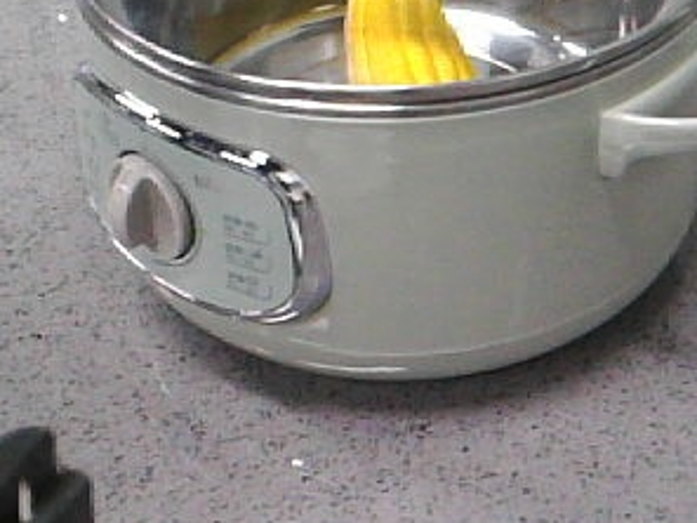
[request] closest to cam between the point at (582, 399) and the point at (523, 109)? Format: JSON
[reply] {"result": "point at (523, 109)"}
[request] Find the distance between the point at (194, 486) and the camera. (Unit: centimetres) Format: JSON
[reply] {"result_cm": 41.3}
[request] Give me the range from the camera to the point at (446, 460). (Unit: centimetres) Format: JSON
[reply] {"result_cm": 41.3}
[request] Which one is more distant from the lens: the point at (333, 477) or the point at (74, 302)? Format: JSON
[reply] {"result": "point at (74, 302)"}
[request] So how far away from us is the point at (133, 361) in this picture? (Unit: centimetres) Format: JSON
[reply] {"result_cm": 45.9}
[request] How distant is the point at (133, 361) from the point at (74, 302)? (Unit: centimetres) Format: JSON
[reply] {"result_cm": 4.6}
